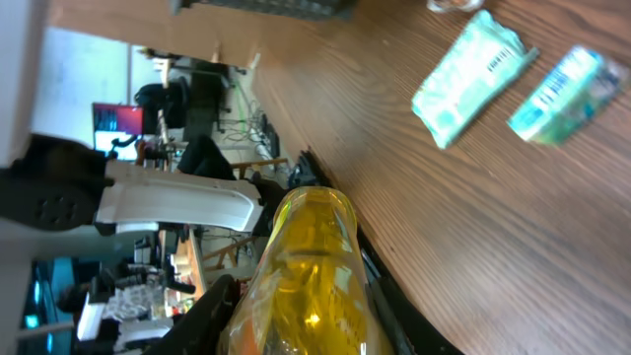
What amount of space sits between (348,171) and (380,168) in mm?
77

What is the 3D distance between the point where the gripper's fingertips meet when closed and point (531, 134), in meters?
0.254

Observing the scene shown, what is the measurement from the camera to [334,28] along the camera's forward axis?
59.2cm

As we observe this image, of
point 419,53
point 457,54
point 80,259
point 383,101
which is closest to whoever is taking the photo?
point 457,54

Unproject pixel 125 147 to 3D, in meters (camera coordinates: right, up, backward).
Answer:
(-1.783, 0.273, -3.031)

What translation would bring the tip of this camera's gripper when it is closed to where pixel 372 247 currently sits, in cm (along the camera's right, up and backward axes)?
(9.2, -7.5, -39.9)

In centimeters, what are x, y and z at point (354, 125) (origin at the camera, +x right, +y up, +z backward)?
(7.0, 8.5, -53.9)

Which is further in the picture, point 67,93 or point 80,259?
point 80,259

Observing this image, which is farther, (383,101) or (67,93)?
(67,93)

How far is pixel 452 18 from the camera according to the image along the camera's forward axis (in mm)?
382

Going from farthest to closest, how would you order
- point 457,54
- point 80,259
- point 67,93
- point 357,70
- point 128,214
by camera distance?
1. point 80,259
2. point 67,93
3. point 357,70
4. point 128,214
5. point 457,54

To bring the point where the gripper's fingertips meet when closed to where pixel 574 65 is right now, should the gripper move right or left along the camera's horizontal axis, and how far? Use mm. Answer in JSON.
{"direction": "right", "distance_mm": 194}

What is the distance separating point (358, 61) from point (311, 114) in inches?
6.53

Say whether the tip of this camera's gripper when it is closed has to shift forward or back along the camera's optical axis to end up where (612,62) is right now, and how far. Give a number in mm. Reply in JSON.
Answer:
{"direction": "forward", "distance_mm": 132}

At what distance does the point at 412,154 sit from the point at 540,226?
6.82 inches

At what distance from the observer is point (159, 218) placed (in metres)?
0.399

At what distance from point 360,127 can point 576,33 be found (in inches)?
11.64

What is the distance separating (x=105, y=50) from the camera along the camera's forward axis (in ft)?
11.797

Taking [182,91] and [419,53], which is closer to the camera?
[419,53]

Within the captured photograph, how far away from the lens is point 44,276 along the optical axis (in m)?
3.859

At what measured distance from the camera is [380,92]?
1.593 ft

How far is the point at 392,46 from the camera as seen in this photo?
0.465 m

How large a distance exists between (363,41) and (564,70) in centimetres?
33.2

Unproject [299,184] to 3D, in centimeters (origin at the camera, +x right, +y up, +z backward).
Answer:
(-2.7, -1.8, -64.4)

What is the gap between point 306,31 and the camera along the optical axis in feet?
2.243

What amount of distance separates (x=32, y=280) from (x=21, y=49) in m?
4.930

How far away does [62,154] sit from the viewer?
0.333 metres
